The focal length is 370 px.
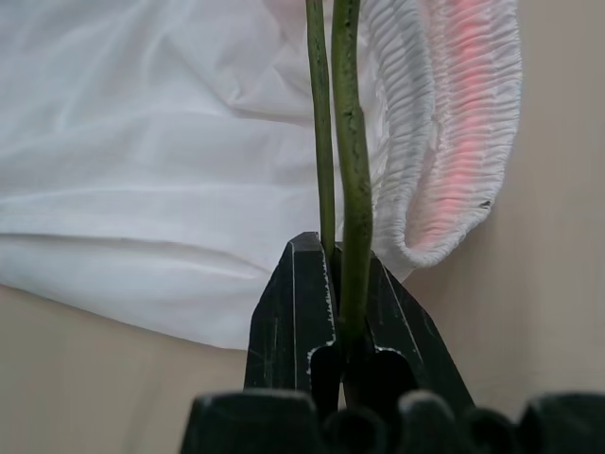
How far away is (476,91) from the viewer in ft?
0.353

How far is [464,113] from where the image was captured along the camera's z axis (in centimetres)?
10.9

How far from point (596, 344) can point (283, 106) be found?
154 mm

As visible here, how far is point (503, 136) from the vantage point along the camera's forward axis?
0.108m

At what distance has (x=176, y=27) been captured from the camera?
0.179 metres

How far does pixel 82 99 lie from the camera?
174mm

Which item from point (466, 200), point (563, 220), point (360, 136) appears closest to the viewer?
point (360, 136)

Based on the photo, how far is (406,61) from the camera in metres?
0.099

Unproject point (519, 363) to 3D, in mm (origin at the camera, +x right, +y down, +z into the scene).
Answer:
(82, 51, 136)

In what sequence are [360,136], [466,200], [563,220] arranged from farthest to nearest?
[563,220] > [466,200] > [360,136]

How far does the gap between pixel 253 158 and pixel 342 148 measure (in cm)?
10.8

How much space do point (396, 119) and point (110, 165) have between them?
12.7 cm

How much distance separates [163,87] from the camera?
0.566 feet

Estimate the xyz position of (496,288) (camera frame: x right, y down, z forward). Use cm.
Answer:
(7.7, 2.4, 14.3)

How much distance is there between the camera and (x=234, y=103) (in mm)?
167

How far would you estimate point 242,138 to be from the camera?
0.535 ft

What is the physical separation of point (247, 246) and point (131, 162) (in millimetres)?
67

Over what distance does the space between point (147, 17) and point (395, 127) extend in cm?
14.9

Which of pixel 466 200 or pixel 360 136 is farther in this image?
pixel 466 200

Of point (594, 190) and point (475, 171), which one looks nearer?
point (475, 171)

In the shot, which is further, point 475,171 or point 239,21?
point 239,21

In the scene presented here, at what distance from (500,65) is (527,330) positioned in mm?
96

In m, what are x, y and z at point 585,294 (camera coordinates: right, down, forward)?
(0.110, 0.026, 0.141)
